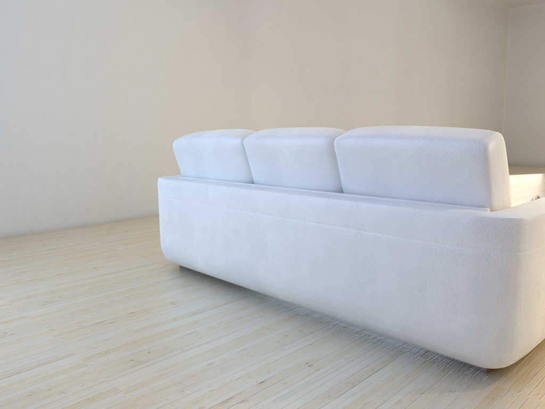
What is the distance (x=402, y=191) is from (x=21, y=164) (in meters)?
3.37

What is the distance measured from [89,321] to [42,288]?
0.64 metres

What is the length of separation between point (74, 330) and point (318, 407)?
1158mm

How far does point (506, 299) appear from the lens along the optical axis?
1.49m

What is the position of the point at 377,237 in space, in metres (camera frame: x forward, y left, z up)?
(1.77, -0.39, -0.12)

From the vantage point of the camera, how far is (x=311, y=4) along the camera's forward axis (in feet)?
20.4

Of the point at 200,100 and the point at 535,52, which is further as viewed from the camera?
the point at 535,52

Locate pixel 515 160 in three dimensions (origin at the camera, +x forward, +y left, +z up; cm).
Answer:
(1113, -573, 105)

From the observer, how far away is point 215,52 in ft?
17.1

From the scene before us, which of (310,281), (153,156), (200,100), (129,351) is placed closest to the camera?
(129,351)

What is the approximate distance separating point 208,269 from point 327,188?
2.92 ft

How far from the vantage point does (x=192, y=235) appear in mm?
2648

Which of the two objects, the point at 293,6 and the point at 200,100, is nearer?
the point at 200,100

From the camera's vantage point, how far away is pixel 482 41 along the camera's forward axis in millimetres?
10016

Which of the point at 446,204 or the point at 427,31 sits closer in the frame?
the point at 446,204

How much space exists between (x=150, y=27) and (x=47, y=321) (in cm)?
339

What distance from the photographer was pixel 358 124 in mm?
7216

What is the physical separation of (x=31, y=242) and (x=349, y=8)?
530cm

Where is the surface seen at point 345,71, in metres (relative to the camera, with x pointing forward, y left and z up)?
(6.85, -1.05, 1.93)

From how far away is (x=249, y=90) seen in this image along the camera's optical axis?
5.61 meters

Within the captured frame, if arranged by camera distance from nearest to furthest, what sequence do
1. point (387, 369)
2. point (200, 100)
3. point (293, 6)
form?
1. point (387, 369)
2. point (200, 100)
3. point (293, 6)

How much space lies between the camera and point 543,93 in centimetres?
1056

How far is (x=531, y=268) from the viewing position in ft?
4.96
